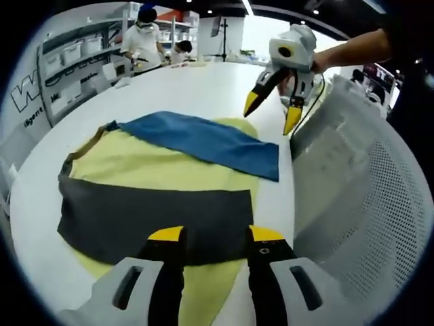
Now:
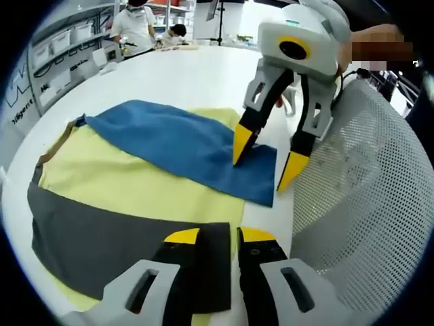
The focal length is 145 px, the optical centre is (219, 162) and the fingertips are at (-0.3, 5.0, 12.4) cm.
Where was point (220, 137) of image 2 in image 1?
[238, 137]
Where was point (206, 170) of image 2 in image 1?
[230, 158]
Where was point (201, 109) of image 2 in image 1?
[220, 118]
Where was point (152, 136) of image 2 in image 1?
[186, 136]
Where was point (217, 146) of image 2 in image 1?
[236, 143]
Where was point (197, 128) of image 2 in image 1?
[220, 132]
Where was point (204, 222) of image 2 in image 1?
[231, 190]
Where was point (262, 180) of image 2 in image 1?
[270, 164]
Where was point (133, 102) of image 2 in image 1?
[164, 113]
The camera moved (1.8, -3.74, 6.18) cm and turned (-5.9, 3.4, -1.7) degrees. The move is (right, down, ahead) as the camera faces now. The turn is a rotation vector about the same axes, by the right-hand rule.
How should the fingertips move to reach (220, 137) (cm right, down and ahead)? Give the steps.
In image 1: (238, 137)
Lens distortion: small
With the camera's turn undone = (238, 137) rotated by (5.9, -3.4, 1.7) degrees = (231, 122)
Parallax in y = 122 − 137 = -15 px
Pixels from centre = 122 − 162 = -40 px
Depth = (focal length × move down − pixels from centre × move ahead) / parallax = (145 × (-3.74) − (-40) × 6.18) / (-15) = (-542.3 − (-247.2)) / (-15) = -295.1 / (-15) = 19.7 cm
Right of the camera = (x − centre x) × depth / focal length = (220 − 219) × 19.7 / 145 = 0.1 cm
Down from the camera = (y − centre y) × depth / focal length = (137 − 162) × 19.7 / 145 = -3.4 cm
From the fingertips = (right, down, depth) − fingertips = (0.1, -3.4, 19.7) − (-0.3, 5.0, 12.4) = (0.4, -8.4, 7.3) cm
Would the fingertips close on that exact spot? no
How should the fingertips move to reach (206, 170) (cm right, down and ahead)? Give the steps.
In image 1: (230, 158)
Lens distortion: small
With the camera's turn undone = (230, 158) rotated by (5.9, -3.4, 1.7) degrees = (222, 143)
Parallax in y = 143 − 170 = -27 px
Pixels from centre = 143 − 162 = -19 px
Depth = (focal length × move down − pixels from centre × move ahead) / parallax = (145 × (-3.74) − (-19) × 6.18) / (-27) = (-542.3 − (-117.42)) / (-27) = -424.88 / (-27) = 15.7 cm
Right of the camera = (x − centre x) × depth / focal length = (206 − 219) × 15.7 / 145 = -1.4 cm
Down from the camera = (y − centre y) × depth / focal length = (170 − 162) × 15.7 / 145 = 0.9 cm
From the fingertips = (right, down, depth) − fingertips = (-1.4, 0.9, 15.7) − (-0.3, 5.0, 12.4) = (-1.1, -4.1, 3.3) cm
Would the fingertips close on that exact spot? no
